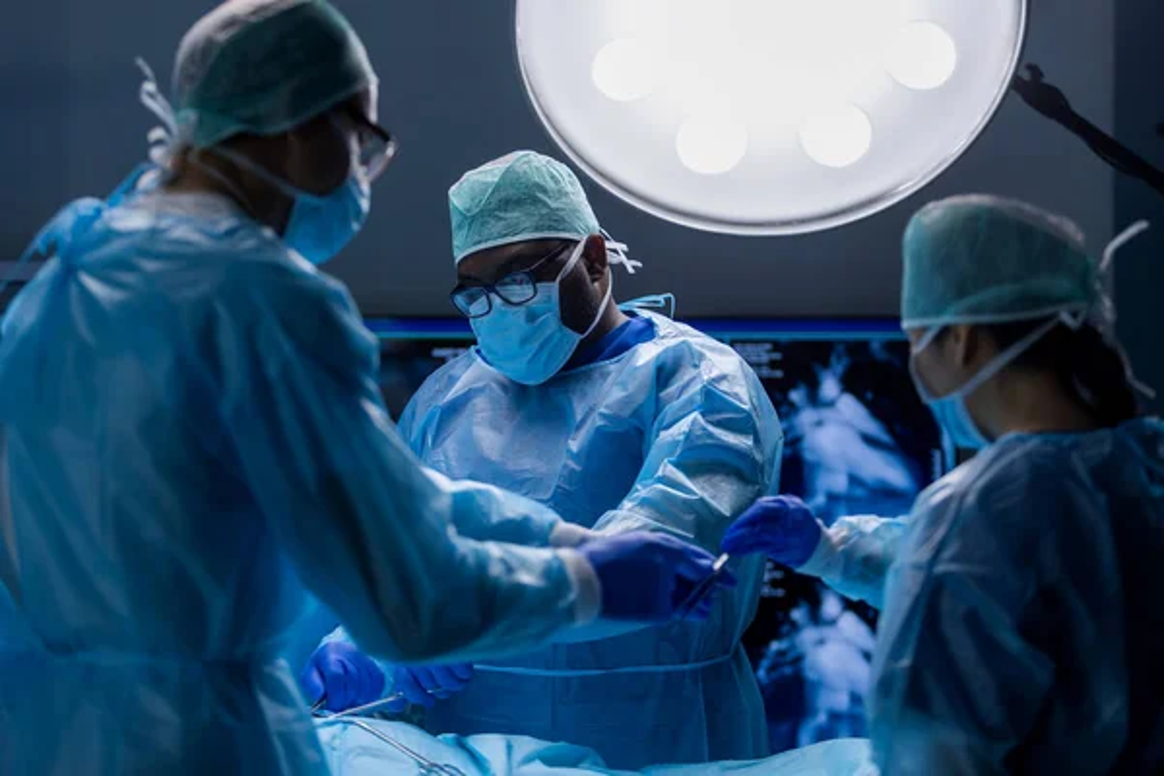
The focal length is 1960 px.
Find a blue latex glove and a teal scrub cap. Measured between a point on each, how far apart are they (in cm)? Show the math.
Blue latex glove: pixel (648, 575), depth: about 194.6 cm
Teal scrub cap: pixel (994, 264), depth: about 187.4 cm
Gap across the image: about 44.7 cm
Depth gap = 194.6 - 187.4 = 7.2 cm
Total distance = sqrt(gap across the image^2 + depth gap^2) = sqrt(44.7^2 + 7.2^2) = 45.3 cm
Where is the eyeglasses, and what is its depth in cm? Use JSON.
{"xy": [503, 290], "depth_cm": 244.8}
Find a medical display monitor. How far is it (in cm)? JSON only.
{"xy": [823, 466], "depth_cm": 317.5}
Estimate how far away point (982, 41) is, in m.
1.99
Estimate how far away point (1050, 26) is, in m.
3.27
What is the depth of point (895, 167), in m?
2.02
